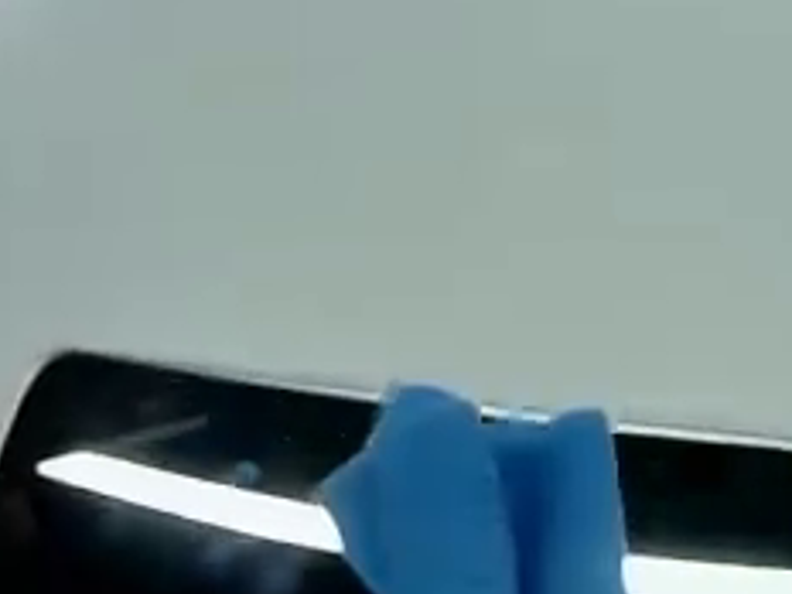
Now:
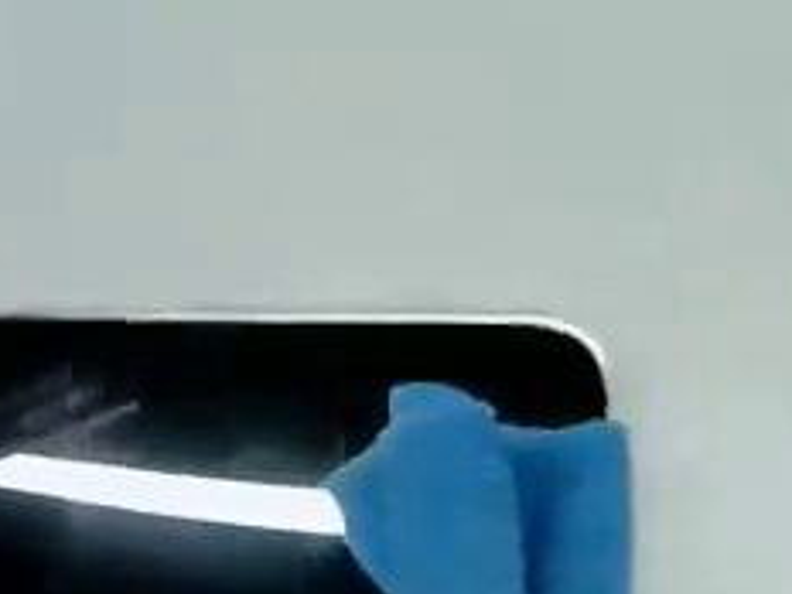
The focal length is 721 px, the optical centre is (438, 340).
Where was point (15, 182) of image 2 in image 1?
[124, 195]
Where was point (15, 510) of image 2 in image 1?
[114, 559]
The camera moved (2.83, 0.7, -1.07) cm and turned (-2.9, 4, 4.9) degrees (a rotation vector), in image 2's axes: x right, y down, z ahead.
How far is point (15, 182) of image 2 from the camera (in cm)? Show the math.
Same point in image 1: (124, 195)
Lens distortion: too large to triangulate
Depth by eye ≈ 23.2 cm
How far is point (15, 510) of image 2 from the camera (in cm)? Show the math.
Same point in image 1: (114, 559)
Lens distortion: too large to triangulate
Depth by eye ≈ 16.8 cm
